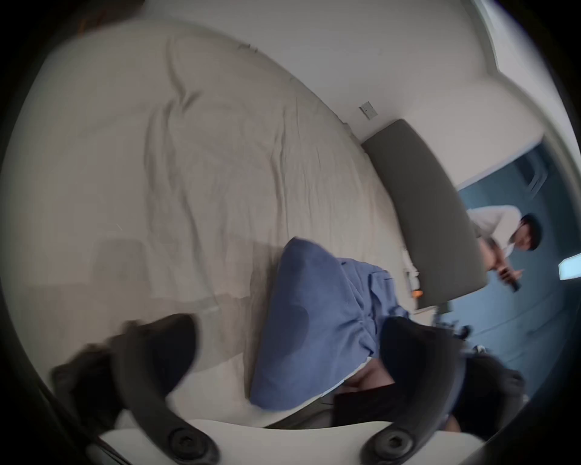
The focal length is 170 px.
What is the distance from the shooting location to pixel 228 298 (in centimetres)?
12.8

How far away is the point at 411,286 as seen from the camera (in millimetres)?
830

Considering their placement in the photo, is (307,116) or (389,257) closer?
(307,116)

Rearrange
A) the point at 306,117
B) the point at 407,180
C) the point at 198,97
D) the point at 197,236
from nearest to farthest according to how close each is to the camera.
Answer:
the point at 197,236
the point at 198,97
the point at 306,117
the point at 407,180

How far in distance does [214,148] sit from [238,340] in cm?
19.6

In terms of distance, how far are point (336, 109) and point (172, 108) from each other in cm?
140.8

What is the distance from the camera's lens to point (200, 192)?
5.57 inches

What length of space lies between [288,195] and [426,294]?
42.64 inches

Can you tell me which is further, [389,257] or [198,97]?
[389,257]

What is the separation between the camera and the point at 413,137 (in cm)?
102.7

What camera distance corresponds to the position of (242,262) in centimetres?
15.1

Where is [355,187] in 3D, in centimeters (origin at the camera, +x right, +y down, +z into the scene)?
(21.8, -15.3, 54.2)

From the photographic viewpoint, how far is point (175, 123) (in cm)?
13.9

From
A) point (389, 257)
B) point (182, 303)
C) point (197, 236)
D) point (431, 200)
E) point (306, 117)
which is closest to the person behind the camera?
point (182, 303)

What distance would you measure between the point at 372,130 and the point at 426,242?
1.105 metres

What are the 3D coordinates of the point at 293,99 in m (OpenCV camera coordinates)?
(0.009, -0.464, 0.479)

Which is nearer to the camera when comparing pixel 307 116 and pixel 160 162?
pixel 160 162

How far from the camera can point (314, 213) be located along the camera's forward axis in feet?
0.901

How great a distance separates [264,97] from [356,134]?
1378mm

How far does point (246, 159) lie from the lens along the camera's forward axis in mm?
203

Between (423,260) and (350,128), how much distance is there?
1163mm

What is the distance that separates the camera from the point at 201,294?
11.3 cm

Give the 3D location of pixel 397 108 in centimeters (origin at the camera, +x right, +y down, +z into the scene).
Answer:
(92.7, -108.5, 105.2)
